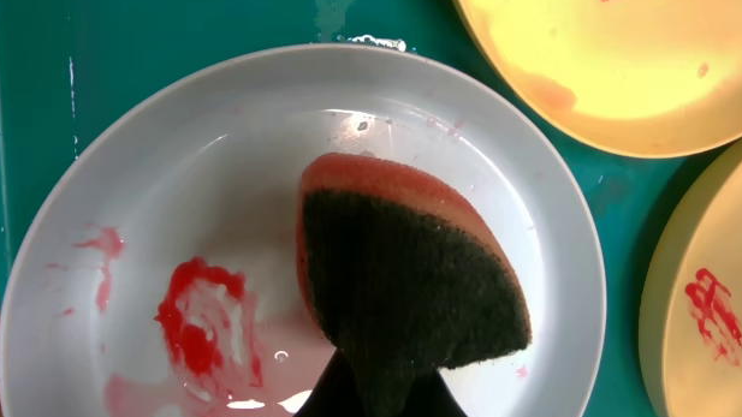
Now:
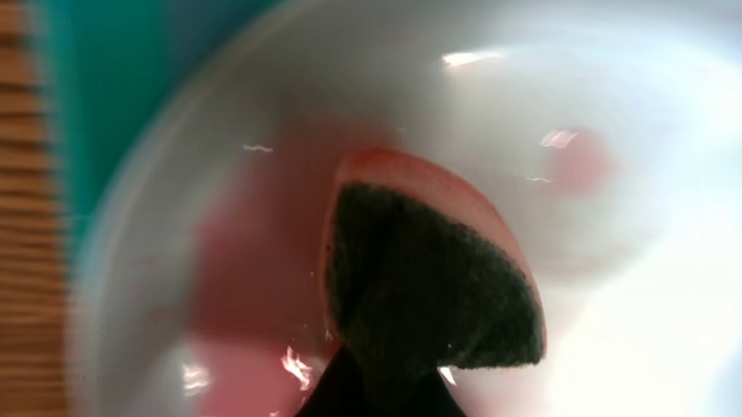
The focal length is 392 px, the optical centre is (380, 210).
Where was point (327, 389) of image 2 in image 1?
on the gripper
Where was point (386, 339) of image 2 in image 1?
on the gripper
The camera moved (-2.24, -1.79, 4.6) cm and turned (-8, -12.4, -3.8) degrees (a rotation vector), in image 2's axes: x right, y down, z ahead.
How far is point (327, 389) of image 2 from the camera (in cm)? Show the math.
Match in image 1: it moves with the camera, so can't triangulate
Estimated depth ≈ 6.4 cm
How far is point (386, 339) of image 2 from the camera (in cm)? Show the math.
Match in image 1: it moves with the camera, so can't triangulate
Estimated depth ≈ 7.5 cm
